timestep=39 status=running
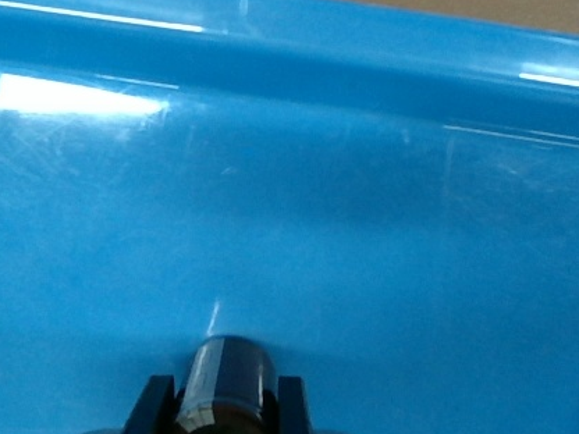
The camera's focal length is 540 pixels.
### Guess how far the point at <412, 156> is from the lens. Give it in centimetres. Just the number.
16.7

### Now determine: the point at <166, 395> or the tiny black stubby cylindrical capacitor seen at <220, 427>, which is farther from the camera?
point at <166, 395>

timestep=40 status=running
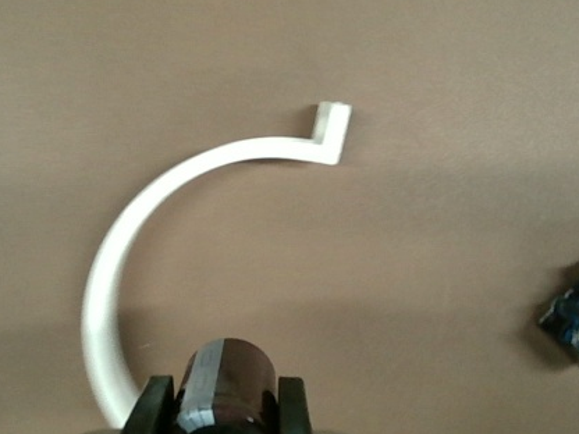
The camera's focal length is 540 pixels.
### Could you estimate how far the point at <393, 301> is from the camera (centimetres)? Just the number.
25.4

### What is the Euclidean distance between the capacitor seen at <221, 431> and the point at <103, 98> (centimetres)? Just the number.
15.8

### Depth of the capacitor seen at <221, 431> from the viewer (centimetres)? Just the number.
12.5

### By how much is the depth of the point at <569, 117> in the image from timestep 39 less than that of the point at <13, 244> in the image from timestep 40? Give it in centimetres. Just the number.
7.4

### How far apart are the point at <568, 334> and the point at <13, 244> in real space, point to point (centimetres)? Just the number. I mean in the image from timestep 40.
24.9

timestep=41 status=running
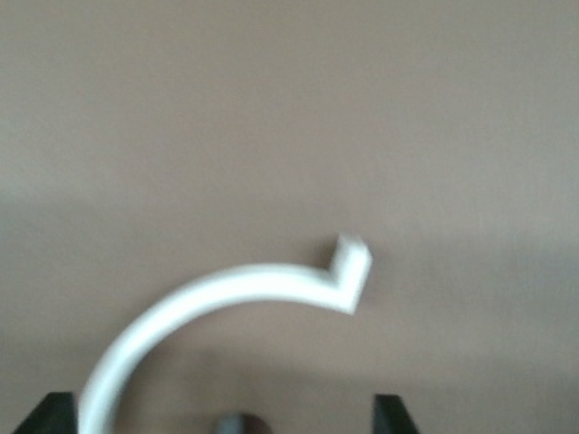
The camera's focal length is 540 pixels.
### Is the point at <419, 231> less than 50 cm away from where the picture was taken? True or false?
true

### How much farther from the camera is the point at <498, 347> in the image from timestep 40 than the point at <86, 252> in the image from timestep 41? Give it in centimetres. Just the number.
3.7

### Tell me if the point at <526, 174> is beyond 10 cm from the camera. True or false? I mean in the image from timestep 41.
true

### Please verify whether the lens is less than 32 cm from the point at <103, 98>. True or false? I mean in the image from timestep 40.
true

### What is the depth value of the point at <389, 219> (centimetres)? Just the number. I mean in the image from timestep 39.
17.0

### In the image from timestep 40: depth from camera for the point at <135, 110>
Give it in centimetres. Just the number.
23.0

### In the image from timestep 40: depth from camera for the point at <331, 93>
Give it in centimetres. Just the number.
24.1

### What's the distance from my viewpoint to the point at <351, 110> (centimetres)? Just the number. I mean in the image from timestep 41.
23.5

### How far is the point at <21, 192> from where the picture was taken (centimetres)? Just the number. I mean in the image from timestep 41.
22.6

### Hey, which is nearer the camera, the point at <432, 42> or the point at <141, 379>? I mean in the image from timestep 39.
point at <432, 42>

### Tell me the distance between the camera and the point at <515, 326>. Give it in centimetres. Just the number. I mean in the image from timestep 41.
24.0

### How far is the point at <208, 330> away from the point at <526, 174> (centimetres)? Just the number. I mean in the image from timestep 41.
15.4

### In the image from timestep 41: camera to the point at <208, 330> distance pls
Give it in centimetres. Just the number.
23.0

